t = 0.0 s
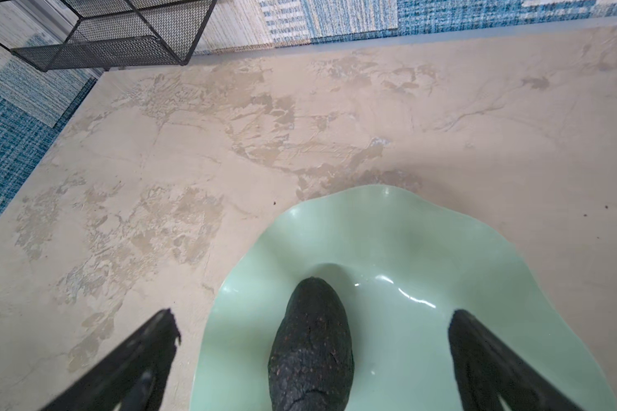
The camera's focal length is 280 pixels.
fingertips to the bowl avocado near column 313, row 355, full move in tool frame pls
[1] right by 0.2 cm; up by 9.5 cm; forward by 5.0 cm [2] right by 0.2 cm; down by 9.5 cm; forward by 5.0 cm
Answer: 2
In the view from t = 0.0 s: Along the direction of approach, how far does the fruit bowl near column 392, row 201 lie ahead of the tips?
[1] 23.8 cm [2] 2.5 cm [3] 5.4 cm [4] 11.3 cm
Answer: 4
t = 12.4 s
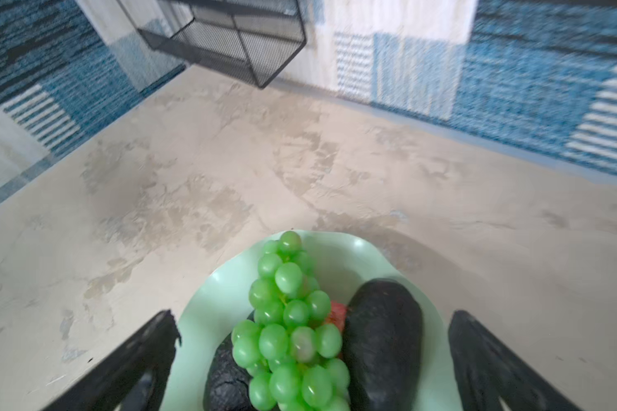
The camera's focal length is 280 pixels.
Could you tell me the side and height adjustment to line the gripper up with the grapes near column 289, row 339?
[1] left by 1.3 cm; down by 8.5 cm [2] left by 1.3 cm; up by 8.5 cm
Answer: 1
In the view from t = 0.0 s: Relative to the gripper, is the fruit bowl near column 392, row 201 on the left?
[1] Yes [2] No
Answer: 2
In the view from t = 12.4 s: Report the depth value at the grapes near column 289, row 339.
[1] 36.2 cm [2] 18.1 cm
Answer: 2
